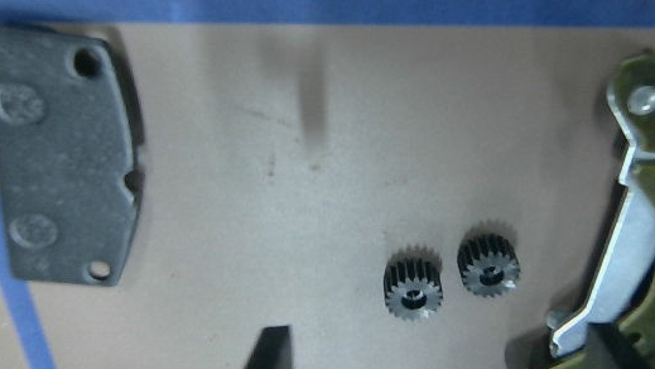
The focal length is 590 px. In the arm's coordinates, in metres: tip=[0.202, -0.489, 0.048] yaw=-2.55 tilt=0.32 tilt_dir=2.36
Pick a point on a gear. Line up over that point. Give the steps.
Gear: pixel (486, 257)
Spot straight below the gripper: (414, 230)
Offset right in the picture ≈ 0.025 m
Offset up in the picture ≈ -0.006 m
Picture right, in the arm's axes = (cos(yaw), sin(yaw)) = (cos(-2.55), sin(-2.55)) = (-0.830, -0.558)
Picture up, in the arm's axes = (-sin(yaw), cos(yaw)) = (0.558, -0.830)
Move = offset right * picture right + offset up * picture up = 0.025 * (-0.830, -0.558) + (-0.006) * (0.558, -0.830) = (-0.024, -0.009) m
New position = tip + move = (0.202, -0.489) + (-0.024, -0.009) = (0.178, -0.498) m
Length of the move = sqrt((-0.024)^2 + (-0.009)^2) = 0.026 m
Lined up to begin with (within 0.02 m)? 0.026 >= 0.02, so no
